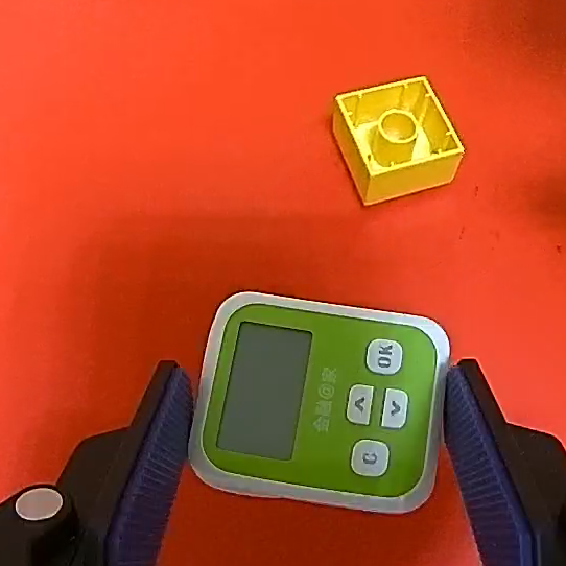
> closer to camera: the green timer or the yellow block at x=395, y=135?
It's the green timer.
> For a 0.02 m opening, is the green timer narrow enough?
nope
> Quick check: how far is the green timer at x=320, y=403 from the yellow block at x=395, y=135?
Around 0.109 m, point to point.
